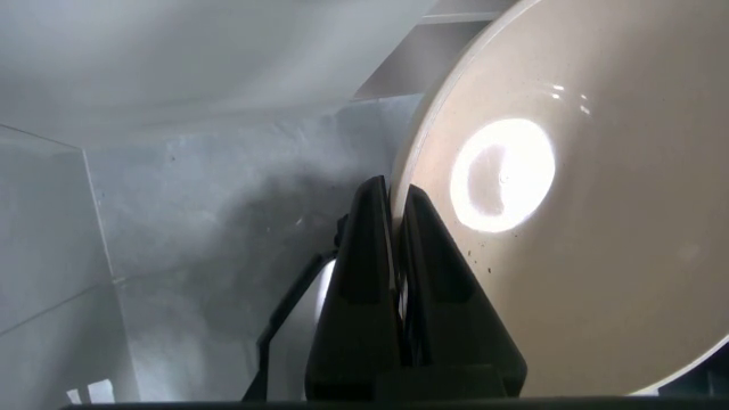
If I'm looking through this camera, how far away is the spot at pixel (23, 303), in cm? Tell me briefly.
=> Along the camera's viewing axis, the spot at pixel (23, 303) is 43.9 centimetres out.
If I'm looking through this camera, how far away is the spot at pixel (226, 231), in cm? Tell me briefly.
=> Along the camera's viewing axis, the spot at pixel (226, 231) is 70.9 centimetres out.
If I'm looking through this camera, how far away is the spot at pixel (319, 197), in cm? Tell me briefly.
=> Along the camera's viewing axis, the spot at pixel (319, 197) is 76.1 centimetres out.
If I'm looking through this camera, how far away is the spot at pixel (365, 162), in cm? Tell me briefly.
=> Along the camera's viewing axis, the spot at pixel (365, 162) is 78.9 centimetres out.
